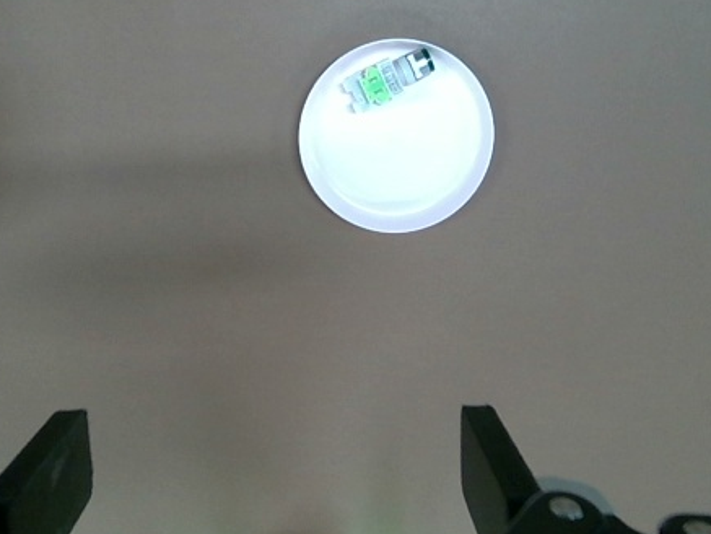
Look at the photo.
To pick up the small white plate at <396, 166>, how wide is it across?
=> The small white plate at <396, 166>: about 18.6 centimeters.
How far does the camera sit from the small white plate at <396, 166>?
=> Estimated at 61.5 centimeters.
